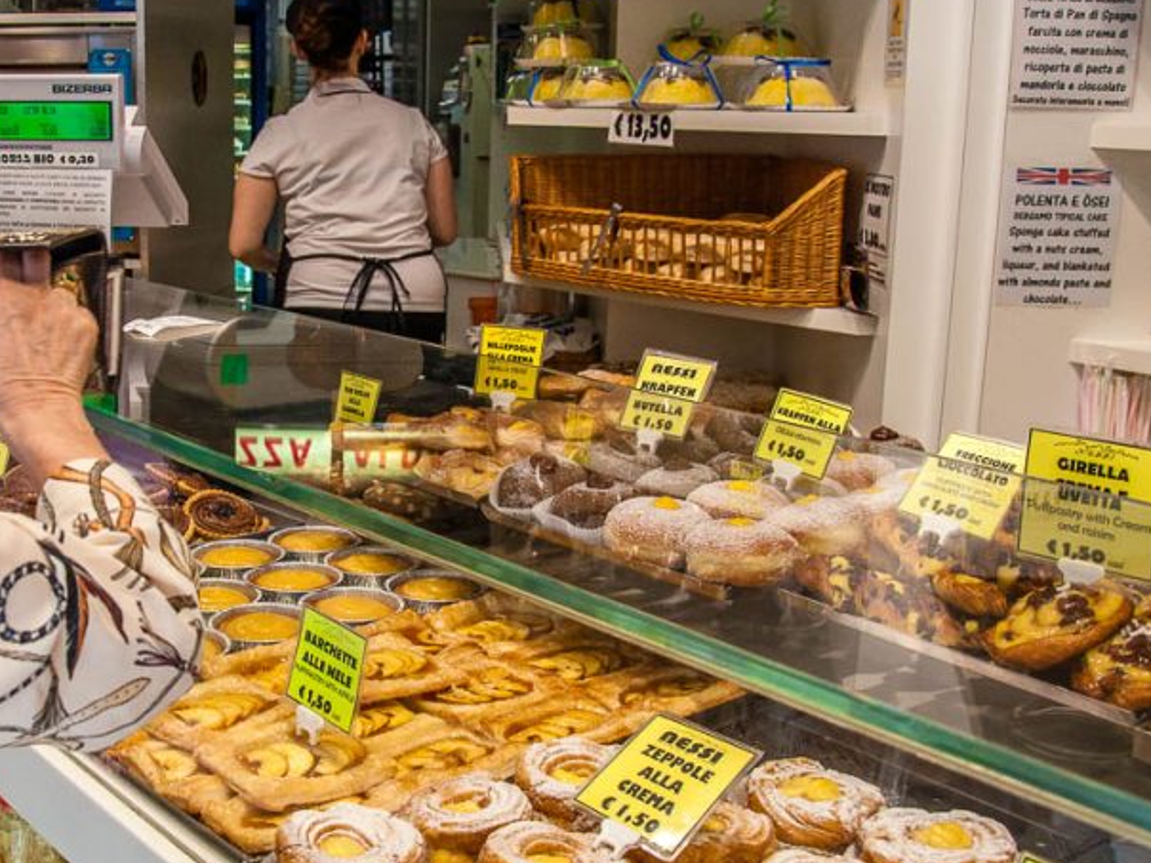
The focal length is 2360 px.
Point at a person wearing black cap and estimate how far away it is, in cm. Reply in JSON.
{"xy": [349, 187], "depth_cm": 462.7}
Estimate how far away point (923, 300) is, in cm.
354.9
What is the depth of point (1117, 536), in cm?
240.3
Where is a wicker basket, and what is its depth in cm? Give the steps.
Position in the image: (681, 225)
Endpoints: (509, 210), (837, 239)
Span in the image = √((837 - 509)² + (239 - 210)²) = 329 px
Actual span ≈ 54.3 cm
Depth = focal length · actual span / span in the image = 2360 · 54.3 / 329 = 389.5 cm
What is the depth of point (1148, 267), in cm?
350.9
